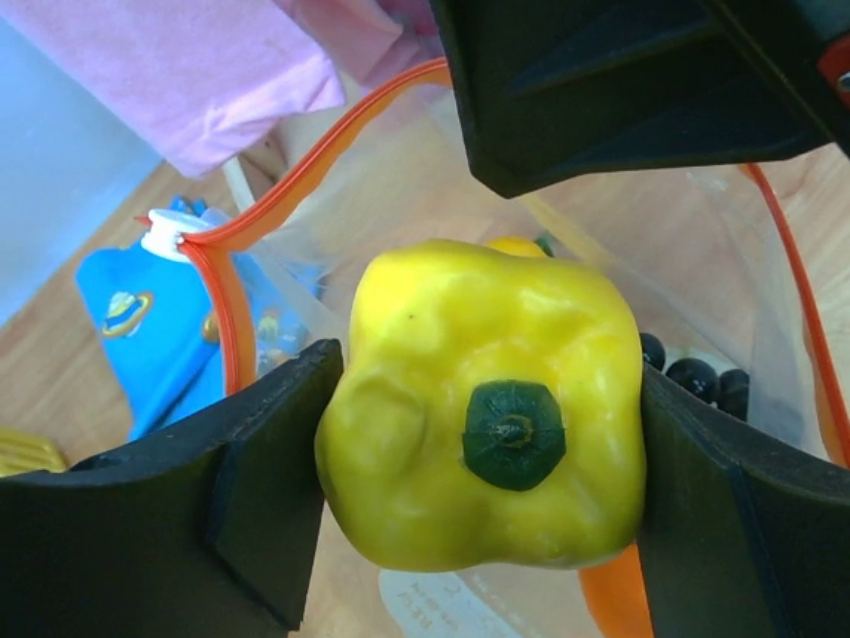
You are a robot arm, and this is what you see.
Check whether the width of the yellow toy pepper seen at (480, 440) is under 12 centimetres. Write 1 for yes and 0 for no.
1

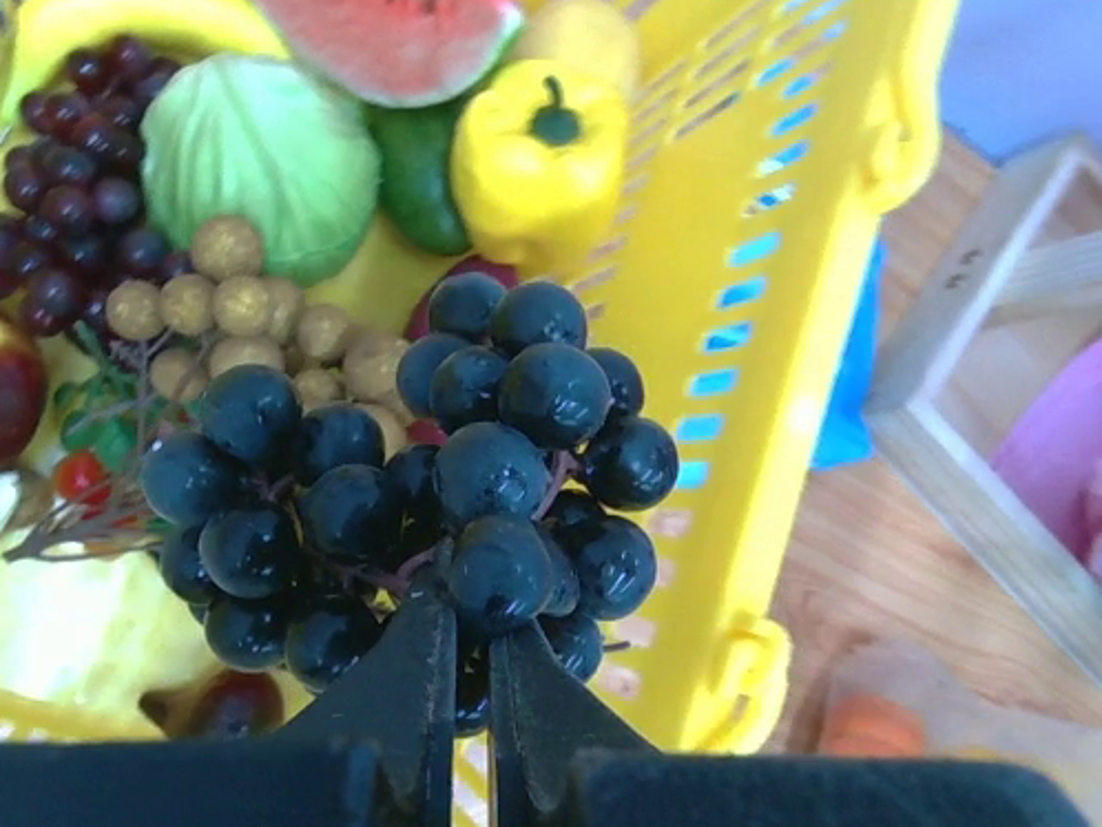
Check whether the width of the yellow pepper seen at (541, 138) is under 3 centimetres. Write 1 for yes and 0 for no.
0

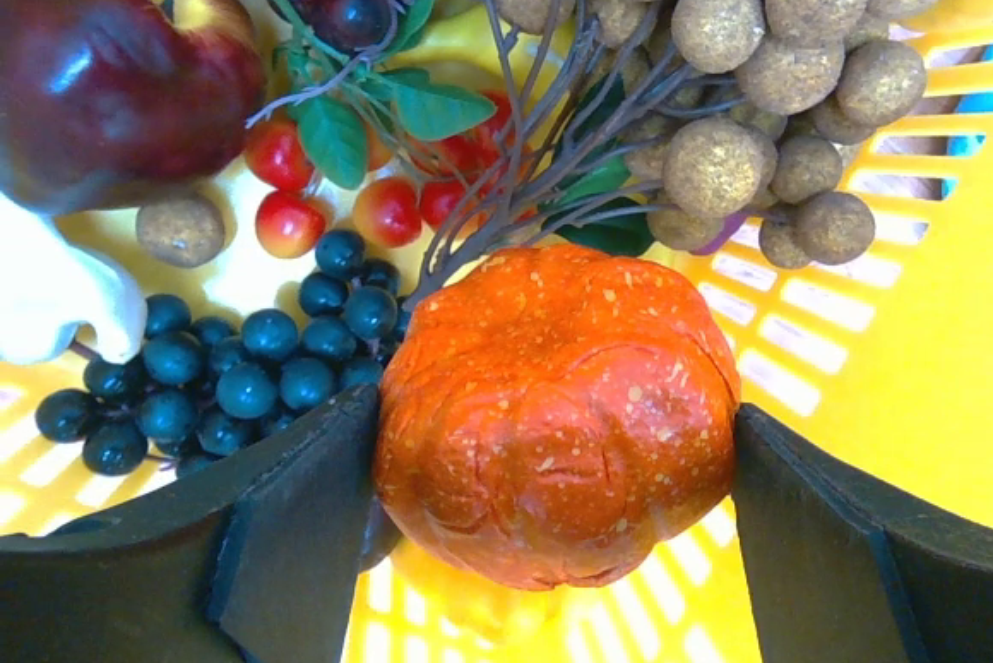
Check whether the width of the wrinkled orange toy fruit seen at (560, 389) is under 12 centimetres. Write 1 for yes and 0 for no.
1

